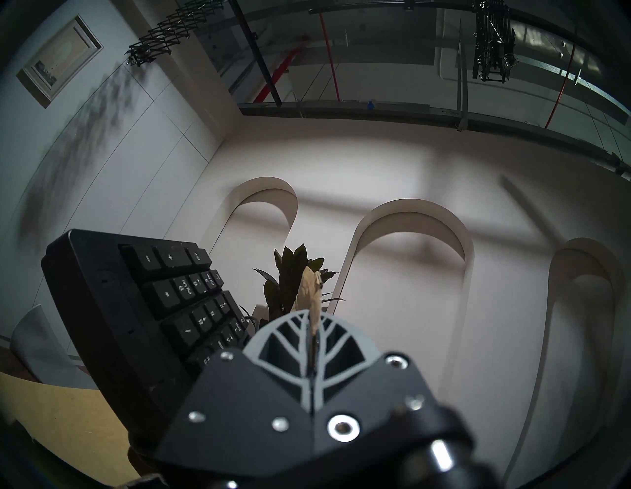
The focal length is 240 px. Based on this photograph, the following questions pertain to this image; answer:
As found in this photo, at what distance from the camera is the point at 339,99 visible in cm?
405.6

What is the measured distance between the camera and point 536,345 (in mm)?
1105

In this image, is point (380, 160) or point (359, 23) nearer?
point (380, 160)

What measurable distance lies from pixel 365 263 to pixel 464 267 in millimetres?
699

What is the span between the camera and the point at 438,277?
1620mm

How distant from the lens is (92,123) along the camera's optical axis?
1.365m

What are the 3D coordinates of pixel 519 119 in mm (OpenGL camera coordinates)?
(3224, 1920, -3061)

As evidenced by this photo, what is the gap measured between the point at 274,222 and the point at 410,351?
1.500 m

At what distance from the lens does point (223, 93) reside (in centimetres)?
232.5

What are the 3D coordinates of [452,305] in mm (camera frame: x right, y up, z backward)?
(933, -416, -1516)

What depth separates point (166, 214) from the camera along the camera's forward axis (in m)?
2.158

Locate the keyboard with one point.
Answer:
(136, 307)

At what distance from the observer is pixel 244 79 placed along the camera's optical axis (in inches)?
142.70

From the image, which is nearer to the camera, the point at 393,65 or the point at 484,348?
the point at 484,348

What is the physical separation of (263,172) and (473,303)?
1.976m

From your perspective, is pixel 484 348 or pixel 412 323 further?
pixel 412 323

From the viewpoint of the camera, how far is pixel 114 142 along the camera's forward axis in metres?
1.555

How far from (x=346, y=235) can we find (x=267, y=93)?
10.649 ft
